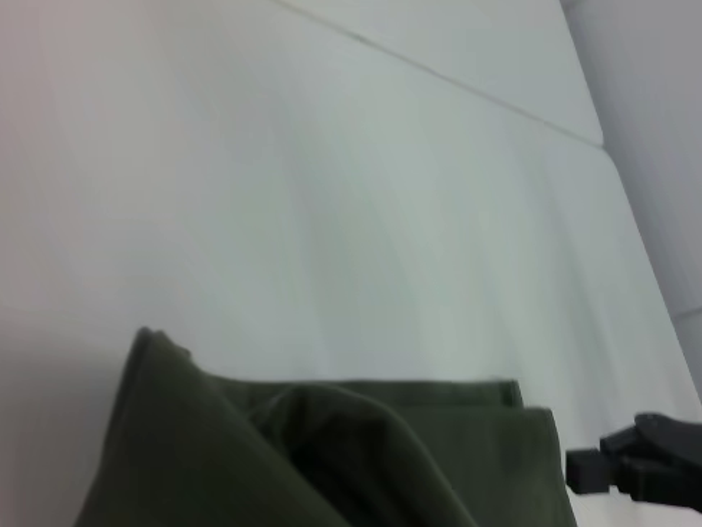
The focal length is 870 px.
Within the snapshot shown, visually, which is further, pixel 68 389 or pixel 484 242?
pixel 484 242

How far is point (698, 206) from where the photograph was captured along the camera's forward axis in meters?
0.957

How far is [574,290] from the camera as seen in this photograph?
2.499 feet

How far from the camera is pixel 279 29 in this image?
53.9cm

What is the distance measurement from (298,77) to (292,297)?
155mm

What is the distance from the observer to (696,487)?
1.679 ft

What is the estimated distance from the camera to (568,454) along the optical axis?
1.871 ft

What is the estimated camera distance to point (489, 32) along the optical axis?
0.826 meters

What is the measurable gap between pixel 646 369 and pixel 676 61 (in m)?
0.363

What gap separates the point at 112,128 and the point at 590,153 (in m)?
0.649

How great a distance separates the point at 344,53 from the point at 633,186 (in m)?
0.524

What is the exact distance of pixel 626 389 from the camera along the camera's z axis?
0.768 m

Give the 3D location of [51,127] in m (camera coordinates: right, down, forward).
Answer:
(-0.125, -0.057, 0.370)

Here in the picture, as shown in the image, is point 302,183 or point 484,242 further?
point 484,242

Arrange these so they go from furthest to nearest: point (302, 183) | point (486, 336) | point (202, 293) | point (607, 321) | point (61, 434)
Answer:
1. point (607, 321)
2. point (486, 336)
3. point (302, 183)
4. point (202, 293)
5. point (61, 434)

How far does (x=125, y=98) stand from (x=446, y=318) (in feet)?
0.839

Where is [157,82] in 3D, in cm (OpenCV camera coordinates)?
(-9.5, -8.8, 43.3)

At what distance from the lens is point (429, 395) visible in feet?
1.696

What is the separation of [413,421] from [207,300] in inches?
5.89

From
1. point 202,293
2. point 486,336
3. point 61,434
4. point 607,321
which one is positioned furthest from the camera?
point 607,321

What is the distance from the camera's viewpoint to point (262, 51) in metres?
0.516

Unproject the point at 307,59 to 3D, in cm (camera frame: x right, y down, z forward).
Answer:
(-2.7, -12.7, 55.2)
